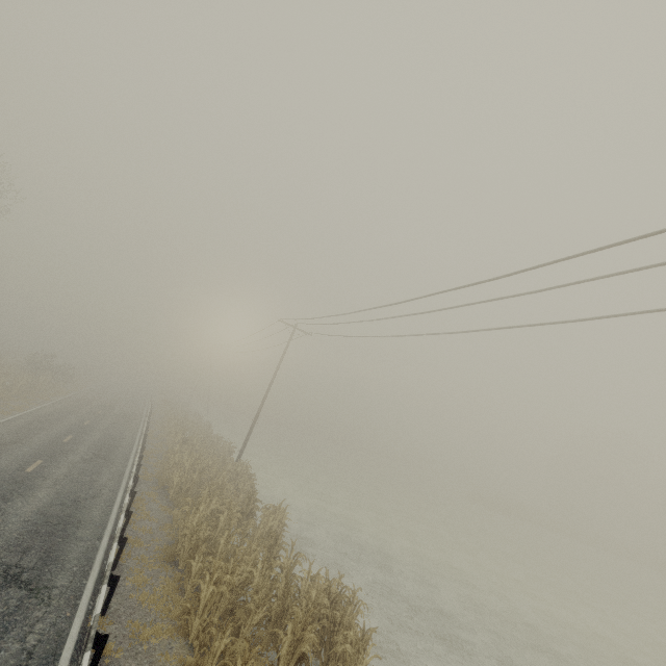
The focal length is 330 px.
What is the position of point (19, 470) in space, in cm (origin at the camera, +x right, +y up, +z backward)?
(-1287, -565, -1366)

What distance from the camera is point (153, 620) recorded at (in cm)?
845

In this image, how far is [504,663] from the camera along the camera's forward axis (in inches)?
477

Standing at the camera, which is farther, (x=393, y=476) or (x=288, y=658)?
(x=393, y=476)

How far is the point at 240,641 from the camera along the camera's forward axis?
775 centimetres

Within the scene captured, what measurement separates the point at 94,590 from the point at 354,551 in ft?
42.8

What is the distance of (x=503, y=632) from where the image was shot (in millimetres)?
14500

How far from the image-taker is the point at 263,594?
31.9ft

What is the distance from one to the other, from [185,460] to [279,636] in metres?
12.7

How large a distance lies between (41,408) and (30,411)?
1.95 m

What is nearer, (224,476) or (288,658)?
(288,658)

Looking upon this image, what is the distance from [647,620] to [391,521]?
60.4 feet

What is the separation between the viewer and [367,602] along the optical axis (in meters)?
13.3

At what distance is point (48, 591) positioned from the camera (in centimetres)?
802

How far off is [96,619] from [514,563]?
31374 mm

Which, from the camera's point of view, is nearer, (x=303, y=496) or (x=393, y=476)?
(x=303, y=496)

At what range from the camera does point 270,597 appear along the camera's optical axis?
9.90 meters

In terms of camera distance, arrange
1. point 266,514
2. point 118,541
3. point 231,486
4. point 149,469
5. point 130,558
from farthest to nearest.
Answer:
point 149,469, point 231,486, point 266,514, point 130,558, point 118,541

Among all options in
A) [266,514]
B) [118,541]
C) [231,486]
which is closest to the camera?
[118,541]

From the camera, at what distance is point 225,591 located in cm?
917
